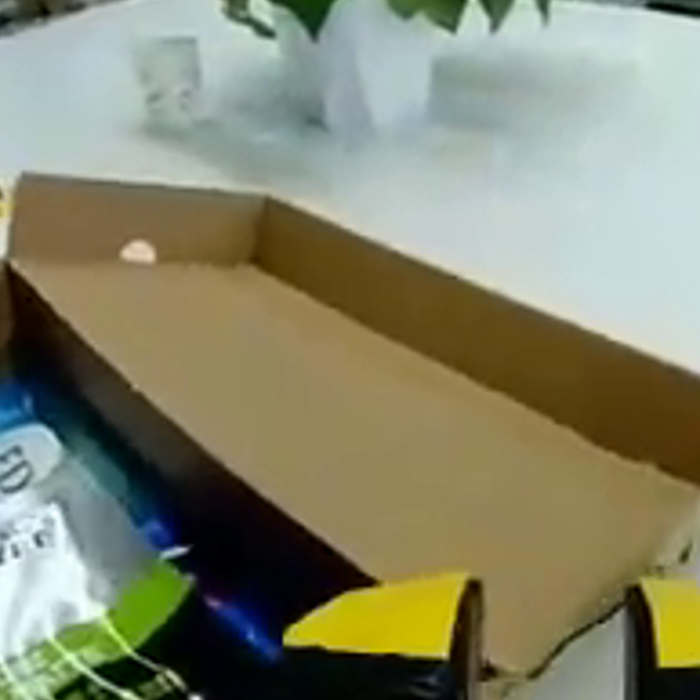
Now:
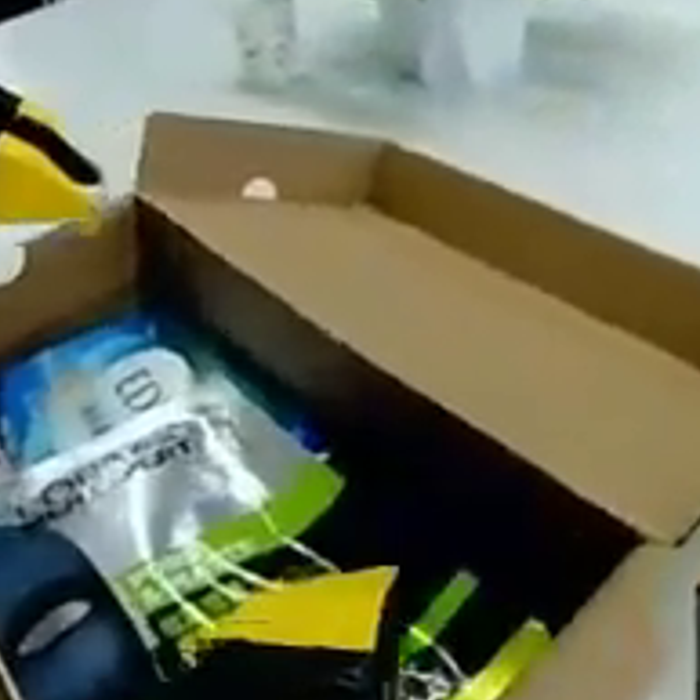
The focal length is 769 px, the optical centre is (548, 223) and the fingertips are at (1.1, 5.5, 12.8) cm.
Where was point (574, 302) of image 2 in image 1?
[463, 370]
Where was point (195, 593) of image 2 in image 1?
[47, 699]
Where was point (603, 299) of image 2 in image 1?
[494, 366]
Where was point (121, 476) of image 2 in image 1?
out of view
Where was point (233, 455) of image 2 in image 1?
[85, 549]
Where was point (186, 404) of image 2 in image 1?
[45, 491]
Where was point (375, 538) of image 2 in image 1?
[222, 648]
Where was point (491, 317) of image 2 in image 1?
[364, 392]
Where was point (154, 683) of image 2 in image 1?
out of view
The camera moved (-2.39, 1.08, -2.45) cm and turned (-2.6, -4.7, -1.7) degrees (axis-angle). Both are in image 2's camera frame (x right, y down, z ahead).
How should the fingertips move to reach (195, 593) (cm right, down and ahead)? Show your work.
Match in image 1: (47, 699)
Lens distortion: too large to triangulate
Depth: about 17.0 cm
Right of the camera: about -9.3 cm
Down from the camera: about 9.8 cm
Offset = (right, down, depth) - fingertips = (-9.3, 9.8, 17.0) - (1.1, 5.5, 12.8) = (-10.4, 4.3, 4.2) cm
Would the fingertips close on that exact spot? no
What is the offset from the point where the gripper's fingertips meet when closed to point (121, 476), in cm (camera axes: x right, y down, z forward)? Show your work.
Match in image 1: out of view, so can't triangulate
Depth: about 20.5 cm
Right of the camera: about -13.4 cm
Down from the camera: about 8.0 cm
Offset = (right, down, depth) - fingertips = (-13.4, 8.0, 20.5) - (1.1, 5.5, 12.8) = (-14.5, 2.5, 7.7) cm
Would the fingertips close on that exact spot? no
